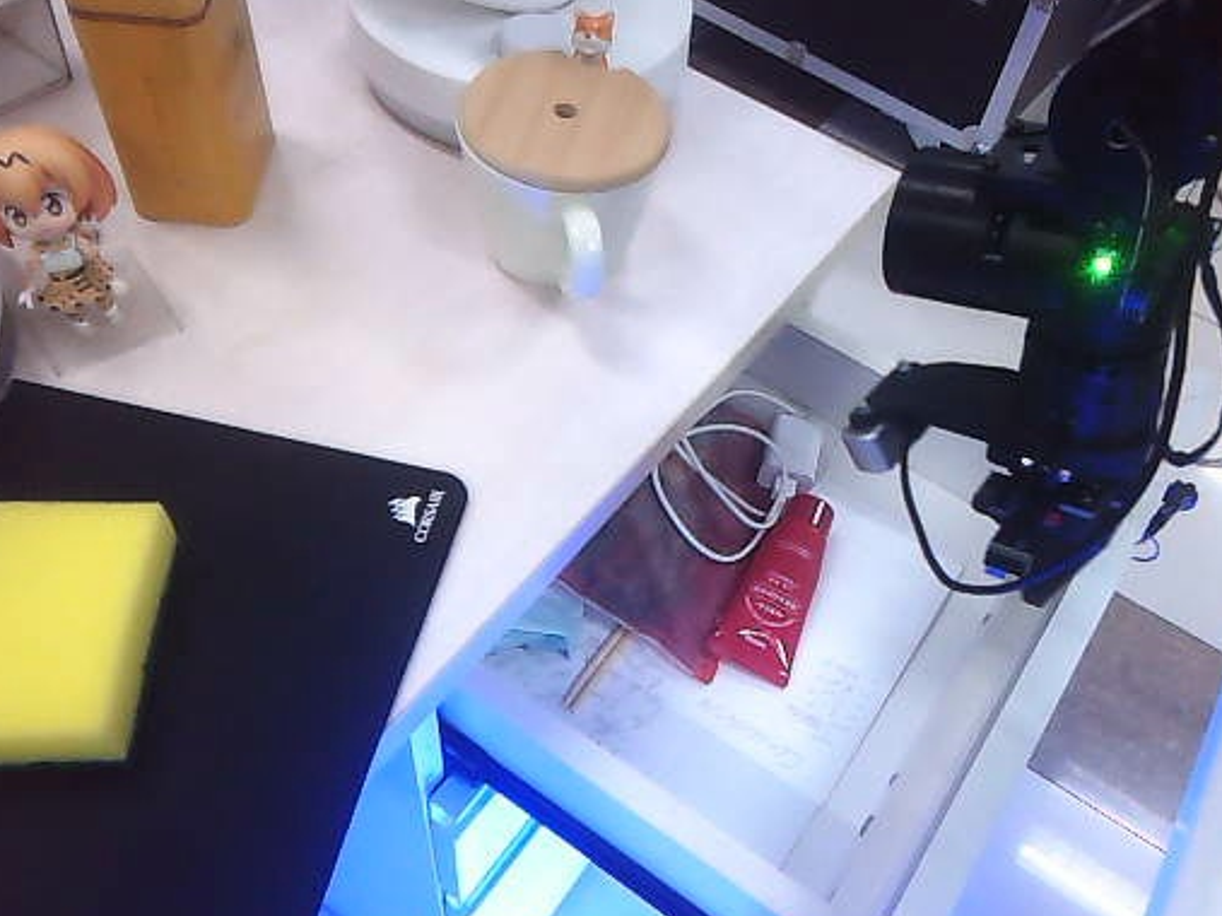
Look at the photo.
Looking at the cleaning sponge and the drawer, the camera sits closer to the cleaning sponge.
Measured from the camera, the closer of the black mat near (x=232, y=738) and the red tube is the black mat.
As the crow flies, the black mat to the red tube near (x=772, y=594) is 33.8 centimeters.
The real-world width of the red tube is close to 4.7 centimeters.
